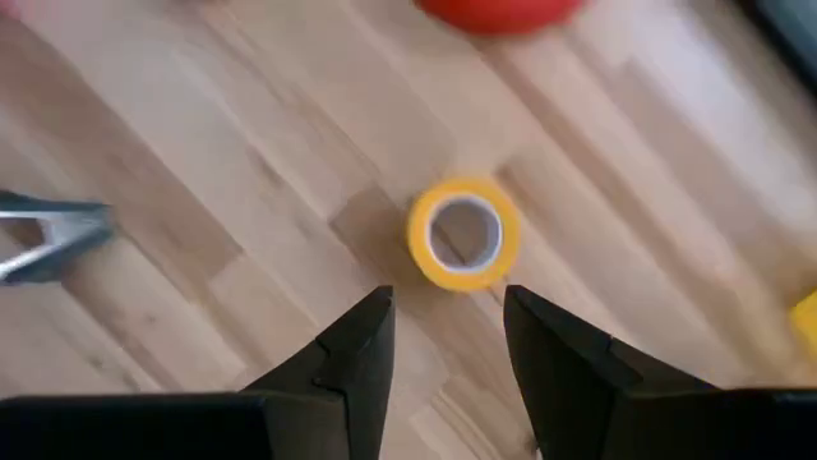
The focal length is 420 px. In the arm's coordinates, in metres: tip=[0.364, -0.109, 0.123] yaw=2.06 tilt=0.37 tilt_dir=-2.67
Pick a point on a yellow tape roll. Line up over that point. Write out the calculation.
Yellow tape roll: pixel (464, 234)
Where the gripper would land: (434, 267)
Gap right in the image ≈ 0.019 m
Gap up in the image ≈ 0.018 m
Image right, in the arm's axes = (cos(yaw), sin(yaw)) = (cos(2.06), sin(2.06)) = (-0.470, 0.883)
Image up, in the arm's axes = (-sin(yaw), cos(yaw)) = (-0.883, -0.470)
Move = gap right · image right + gap up · image up = 0.019 · (-0.470, 0.883) + 0.018 · (-0.883, -0.470) = (-0.025, 0.008) m
New position = tip + move = (0.364, -0.109) + (-0.025, 0.008) = (0.339, -0.101) m
Distance to move = √((-0.025)² + 0.008²) = 0.026 m
Already lined up (within 0.02 m)? 0.026 ≥ 0.02, so no
